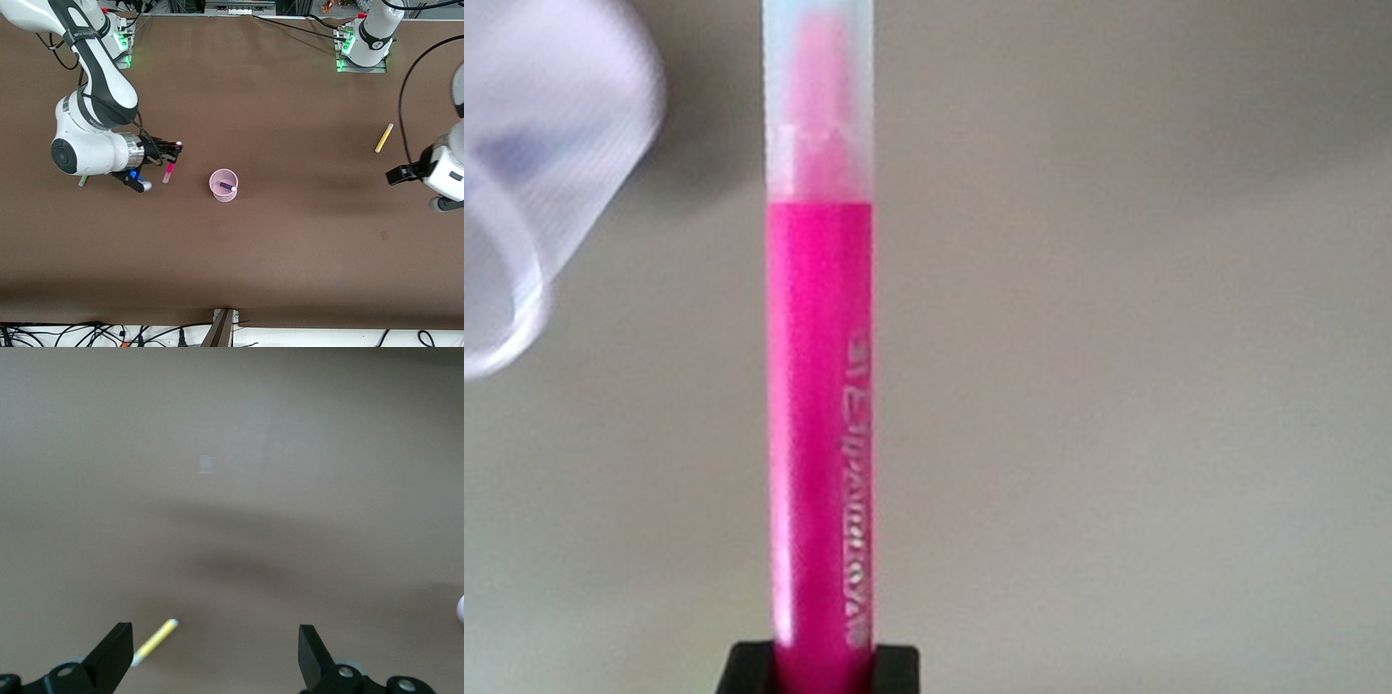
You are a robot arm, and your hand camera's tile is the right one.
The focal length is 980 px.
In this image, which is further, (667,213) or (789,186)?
(667,213)

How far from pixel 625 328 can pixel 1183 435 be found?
0.228 meters

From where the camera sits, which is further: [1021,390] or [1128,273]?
[1021,390]

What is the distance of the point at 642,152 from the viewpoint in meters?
0.305

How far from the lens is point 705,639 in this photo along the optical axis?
1.864 feet

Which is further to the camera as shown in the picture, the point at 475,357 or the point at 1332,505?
the point at 1332,505

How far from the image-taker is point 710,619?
21.68 inches

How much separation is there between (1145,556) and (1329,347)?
144mm

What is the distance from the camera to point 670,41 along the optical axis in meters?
0.302

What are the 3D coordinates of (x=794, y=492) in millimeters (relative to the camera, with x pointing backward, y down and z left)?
(-139, 21, 19)

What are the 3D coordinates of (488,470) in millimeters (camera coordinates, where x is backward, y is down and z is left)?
(-484, 62, 222)

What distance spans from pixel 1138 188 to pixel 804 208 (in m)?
0.201

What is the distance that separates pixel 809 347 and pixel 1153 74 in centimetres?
18.9

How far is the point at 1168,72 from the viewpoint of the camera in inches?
11.20

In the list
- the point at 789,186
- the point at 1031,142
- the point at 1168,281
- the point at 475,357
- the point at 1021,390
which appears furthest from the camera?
the point at 1021,390

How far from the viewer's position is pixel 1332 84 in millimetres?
280

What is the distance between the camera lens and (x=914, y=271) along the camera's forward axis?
351mm

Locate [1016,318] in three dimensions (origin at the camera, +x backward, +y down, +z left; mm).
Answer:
(-359, -10, -32)

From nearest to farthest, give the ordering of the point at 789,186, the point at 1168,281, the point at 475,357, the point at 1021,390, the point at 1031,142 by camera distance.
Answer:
the point at 789,186
the point at 475,357
the point at 1031,142
the point at 1168,281
the point at 1021,390

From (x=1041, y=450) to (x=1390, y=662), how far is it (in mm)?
216

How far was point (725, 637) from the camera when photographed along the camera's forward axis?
0.562 metres

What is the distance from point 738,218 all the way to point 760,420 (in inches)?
4.26

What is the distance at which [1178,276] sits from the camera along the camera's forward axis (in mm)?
334
